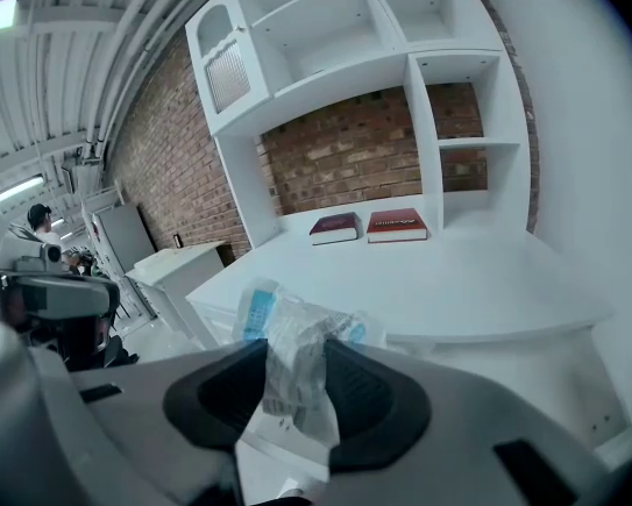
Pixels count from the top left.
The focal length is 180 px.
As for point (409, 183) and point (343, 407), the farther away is point (409, 183).
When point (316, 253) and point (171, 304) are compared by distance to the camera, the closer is point (316, 253).
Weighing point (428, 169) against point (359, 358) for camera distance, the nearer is point (359, 358).
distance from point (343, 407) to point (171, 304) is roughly 131.9cm
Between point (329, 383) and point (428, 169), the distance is 61.7cm.
